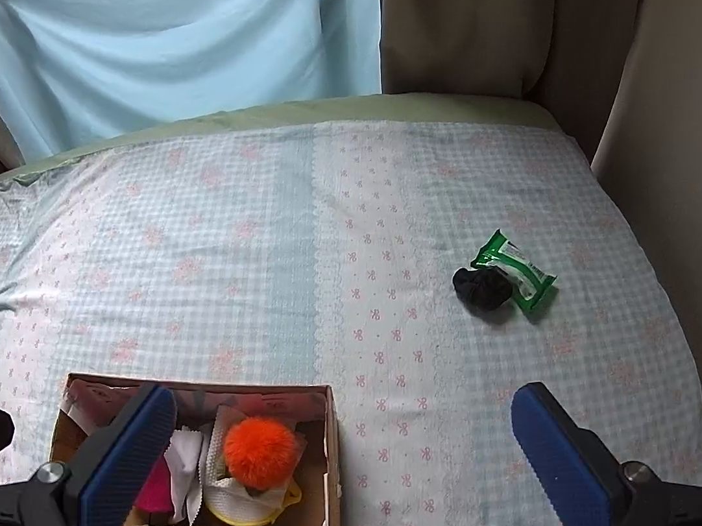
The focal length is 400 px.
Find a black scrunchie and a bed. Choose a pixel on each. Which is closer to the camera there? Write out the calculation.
Black scrunchie: pixel (483, 288), depth ≈ 48.2 cm
Bed: pixel (243, 252), depth ≈ 59.1 cm
Comparison: 48.2 < 59.1
Closer: black scrunchie
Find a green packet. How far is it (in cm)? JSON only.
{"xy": [519, 272], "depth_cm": 48.3}
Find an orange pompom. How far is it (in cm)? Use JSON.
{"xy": [259, 450], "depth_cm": 33.7}
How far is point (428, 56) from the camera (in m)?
0.764
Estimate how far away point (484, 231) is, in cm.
57.8
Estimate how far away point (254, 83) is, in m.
1.007
